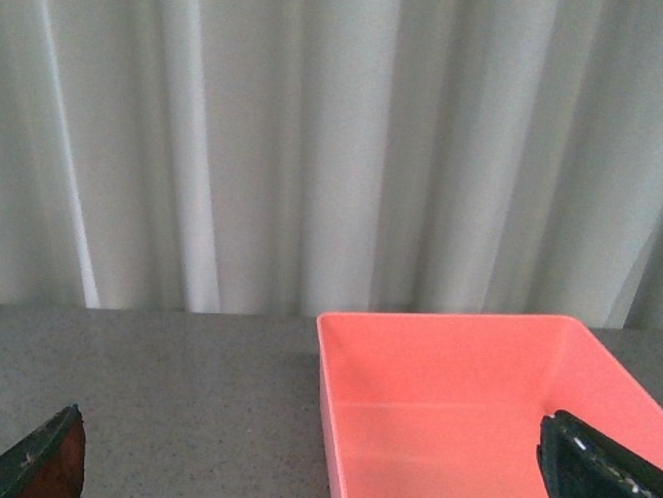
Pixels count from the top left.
pixel of the bin - (463, 449)
side offset the tape located at (337, 481) - no tape in view
